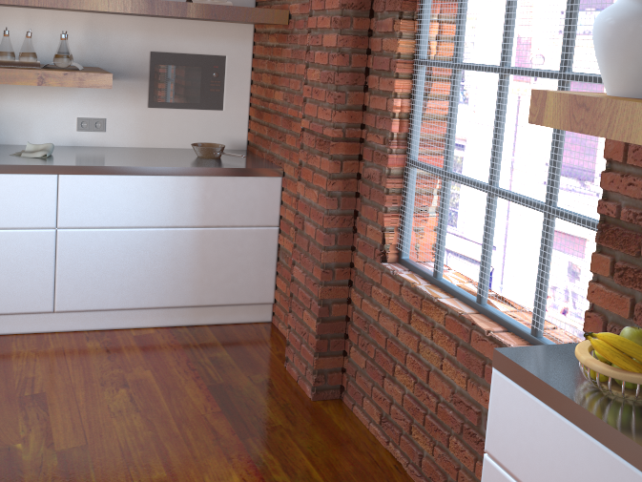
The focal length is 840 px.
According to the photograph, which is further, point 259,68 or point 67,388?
point 259,68

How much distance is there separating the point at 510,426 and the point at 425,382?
3.60 ft

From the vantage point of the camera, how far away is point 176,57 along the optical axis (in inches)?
191

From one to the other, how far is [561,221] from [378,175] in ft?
13.6

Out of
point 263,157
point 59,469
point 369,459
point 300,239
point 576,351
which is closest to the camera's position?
point 576,351

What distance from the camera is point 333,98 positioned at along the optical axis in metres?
3.47

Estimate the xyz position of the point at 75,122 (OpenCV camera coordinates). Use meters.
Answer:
(-1.41, -0.68, 4.74)

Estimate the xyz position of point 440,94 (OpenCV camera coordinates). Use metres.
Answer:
(0.43, -0.53, 3.02)

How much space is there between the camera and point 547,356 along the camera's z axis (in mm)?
1999

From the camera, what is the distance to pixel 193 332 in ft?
14.6

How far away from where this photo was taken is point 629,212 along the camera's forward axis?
208cm

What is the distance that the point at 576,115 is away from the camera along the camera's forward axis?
1708 millimetres

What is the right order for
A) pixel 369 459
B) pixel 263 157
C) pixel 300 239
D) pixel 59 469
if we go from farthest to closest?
pixel 263 157, pixel 300 239, pixel 369 459, pixel 59 469

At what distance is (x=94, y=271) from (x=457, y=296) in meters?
2.07

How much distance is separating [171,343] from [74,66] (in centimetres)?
166

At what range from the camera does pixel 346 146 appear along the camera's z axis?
3525mm

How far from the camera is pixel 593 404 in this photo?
69.0 inches

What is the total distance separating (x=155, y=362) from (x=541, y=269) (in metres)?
2.15

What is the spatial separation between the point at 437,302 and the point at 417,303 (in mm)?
128

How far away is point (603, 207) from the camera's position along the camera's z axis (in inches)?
84.9

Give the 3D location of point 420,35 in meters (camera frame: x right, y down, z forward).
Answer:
(0.38, -0.79, 3.19)

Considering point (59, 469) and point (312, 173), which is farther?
point (312, 173)

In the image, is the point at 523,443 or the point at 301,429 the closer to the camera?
the point at 523,443
